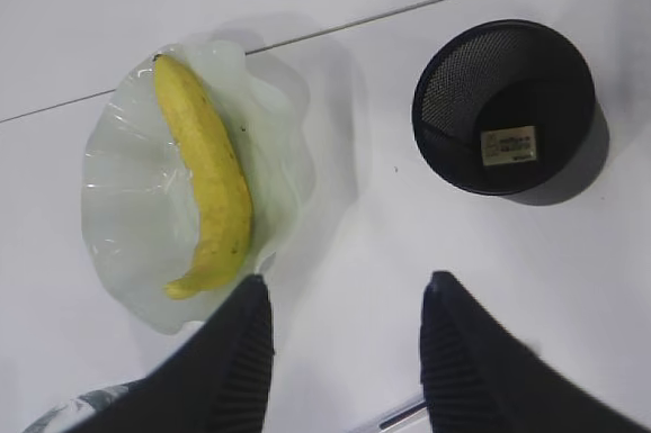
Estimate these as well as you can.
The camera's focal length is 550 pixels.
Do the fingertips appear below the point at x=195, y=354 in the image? No.
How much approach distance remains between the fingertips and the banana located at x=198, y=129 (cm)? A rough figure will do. Around 31 cm forward.
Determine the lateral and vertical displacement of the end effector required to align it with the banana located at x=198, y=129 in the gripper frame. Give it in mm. It's 106 mm to the left and 75 mm down in the gripper's frame.
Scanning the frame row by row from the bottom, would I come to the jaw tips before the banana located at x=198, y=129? Yes.
